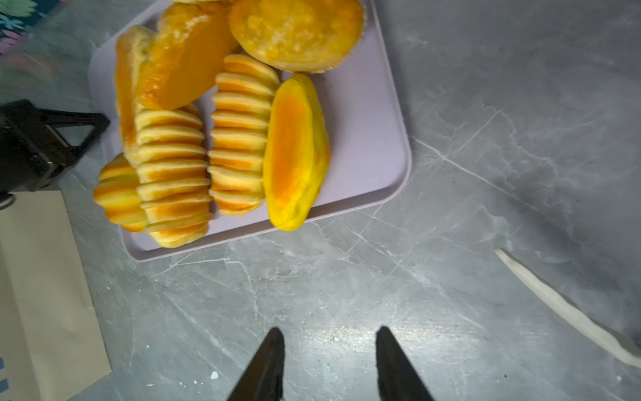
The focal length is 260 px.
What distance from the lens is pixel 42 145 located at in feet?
0.87

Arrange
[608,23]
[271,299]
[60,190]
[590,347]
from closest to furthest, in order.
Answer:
[608,23]
[590,347]
[271,299]
[60,190]

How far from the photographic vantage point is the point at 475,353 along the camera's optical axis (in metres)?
0.21

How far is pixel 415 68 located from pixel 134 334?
0.48m

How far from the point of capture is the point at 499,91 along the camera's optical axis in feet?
0.62

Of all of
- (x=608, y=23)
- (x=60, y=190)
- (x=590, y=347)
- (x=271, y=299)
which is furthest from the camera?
(x=60, y=190)

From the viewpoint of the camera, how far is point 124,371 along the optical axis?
1.322 feet

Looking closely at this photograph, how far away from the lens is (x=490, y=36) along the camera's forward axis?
18.9cm

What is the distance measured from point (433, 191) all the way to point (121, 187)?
0.32 meters

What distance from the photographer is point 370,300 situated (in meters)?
0.24

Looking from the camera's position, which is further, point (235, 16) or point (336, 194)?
point (336, 194)

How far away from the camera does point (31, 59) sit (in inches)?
17.36

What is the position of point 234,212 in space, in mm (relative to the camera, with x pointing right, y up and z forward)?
(-79, -10, 244)

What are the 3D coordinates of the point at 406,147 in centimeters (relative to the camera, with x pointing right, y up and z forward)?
(7.3, 4.2, 21.6)

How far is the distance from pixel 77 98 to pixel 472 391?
0.60 m

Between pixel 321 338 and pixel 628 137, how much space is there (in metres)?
0.28

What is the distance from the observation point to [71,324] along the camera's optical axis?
381 mm

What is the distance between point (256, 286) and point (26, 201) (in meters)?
0.37

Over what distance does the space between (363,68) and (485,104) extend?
10.3 centimetres

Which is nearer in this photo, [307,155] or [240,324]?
[307,155]

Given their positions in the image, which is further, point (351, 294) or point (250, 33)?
point (351, 294)

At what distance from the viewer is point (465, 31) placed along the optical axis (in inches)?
7.68

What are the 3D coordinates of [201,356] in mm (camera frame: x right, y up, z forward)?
(-149, -182, 337)
